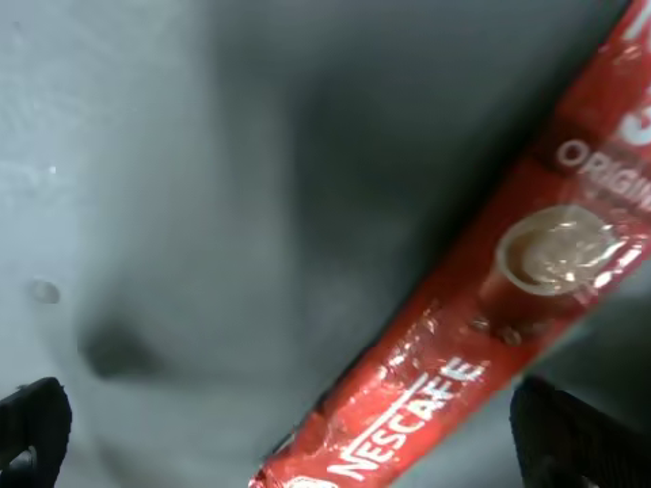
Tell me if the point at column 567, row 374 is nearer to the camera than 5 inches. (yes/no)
yes
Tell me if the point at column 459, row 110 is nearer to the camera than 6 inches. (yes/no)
yes
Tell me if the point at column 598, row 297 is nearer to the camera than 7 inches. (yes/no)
yes
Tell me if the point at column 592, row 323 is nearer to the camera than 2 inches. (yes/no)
no
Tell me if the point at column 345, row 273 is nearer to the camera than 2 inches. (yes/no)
no
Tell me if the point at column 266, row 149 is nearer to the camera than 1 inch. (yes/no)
no
